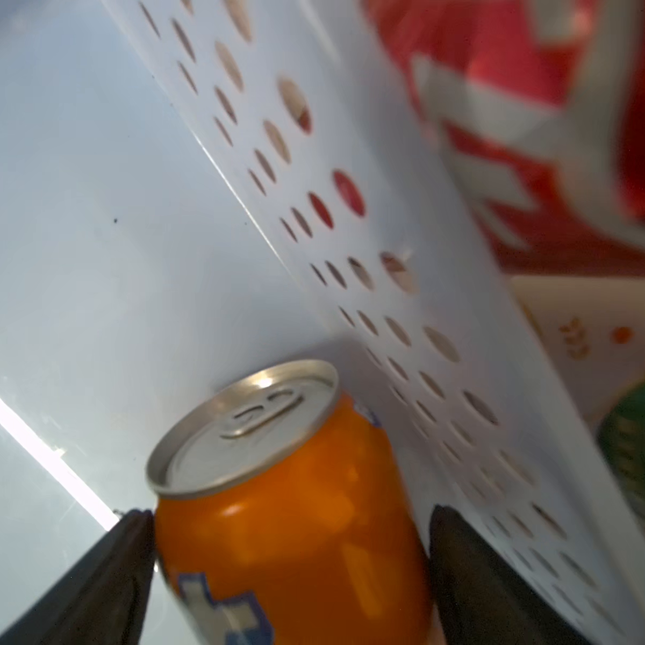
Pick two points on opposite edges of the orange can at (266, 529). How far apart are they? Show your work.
Physical size ≈ 5.5 cm
Edge pixels: (160, 562), (403, 488)
Size in pixels = √((403 − 160)² + (562 − 488)²) = 254 px
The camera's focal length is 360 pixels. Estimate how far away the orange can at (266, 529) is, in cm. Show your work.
Distance = focal length × physical size ÷ size in pixels = 360 × 5.5 ÷ 254 = 7.8 cm
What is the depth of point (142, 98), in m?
0.112
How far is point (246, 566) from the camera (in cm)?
7.0
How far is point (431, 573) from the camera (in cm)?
9.1
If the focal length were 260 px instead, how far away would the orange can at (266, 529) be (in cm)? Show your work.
Distance = focal length × physical size ÷ size in pixels = 260 × 5.5 ÷ 254 = 5.6 cm
